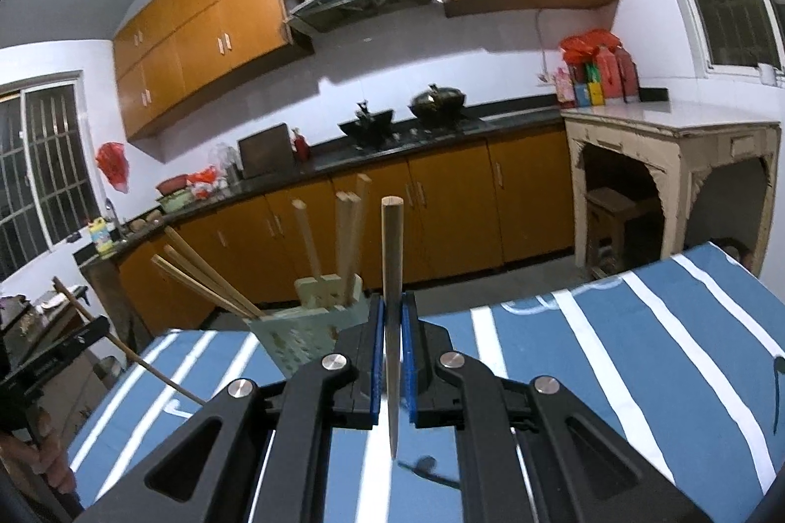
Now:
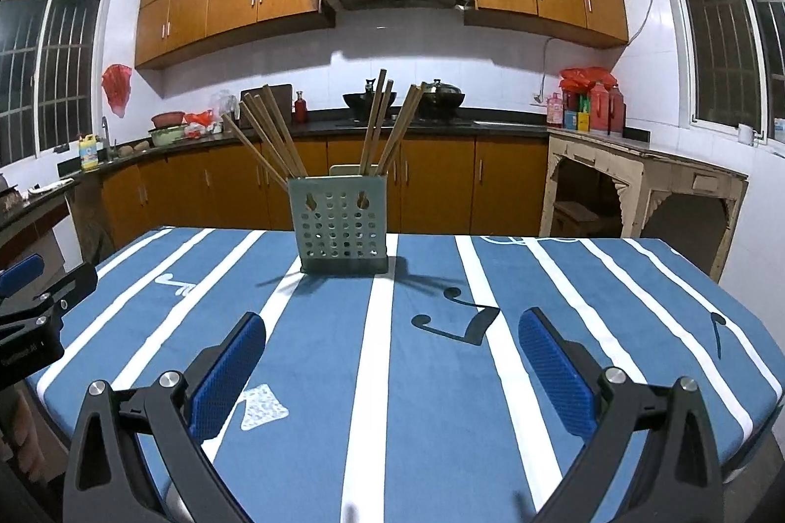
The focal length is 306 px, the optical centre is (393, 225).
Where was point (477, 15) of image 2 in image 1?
[457, 4]
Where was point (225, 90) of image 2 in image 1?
[221, 143]
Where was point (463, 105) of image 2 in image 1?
[466, 104]
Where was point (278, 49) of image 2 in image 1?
[263, 89]
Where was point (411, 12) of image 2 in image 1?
[388, 18]
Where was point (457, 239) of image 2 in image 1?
[474, 318]
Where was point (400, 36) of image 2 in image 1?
[384, 47]
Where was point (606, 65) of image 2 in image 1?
[604, 25]
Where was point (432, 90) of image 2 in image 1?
[428, 99]
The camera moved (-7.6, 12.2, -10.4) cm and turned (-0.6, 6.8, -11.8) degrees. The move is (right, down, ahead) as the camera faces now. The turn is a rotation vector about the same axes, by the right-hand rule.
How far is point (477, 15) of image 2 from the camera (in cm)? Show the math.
Same point in image 1: (457, 4)
Lens distortion: too large to triangulate
Depth by eye ≈ 150.6 cm
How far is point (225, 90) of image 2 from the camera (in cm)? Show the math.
Same point in image 1: (221, 143)
Lens distortion: too large to triangulate
Depth by eye ≈ 195.2 cm
